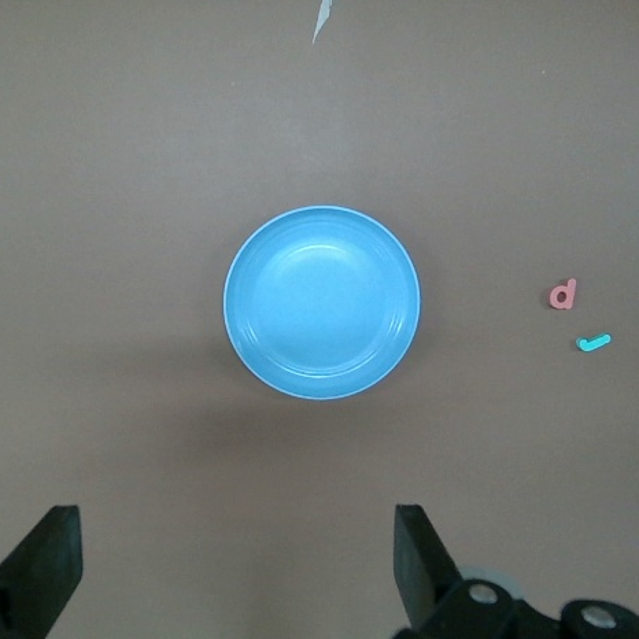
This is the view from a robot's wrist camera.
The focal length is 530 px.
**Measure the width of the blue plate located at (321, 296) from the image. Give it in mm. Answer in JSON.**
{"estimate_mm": 195}

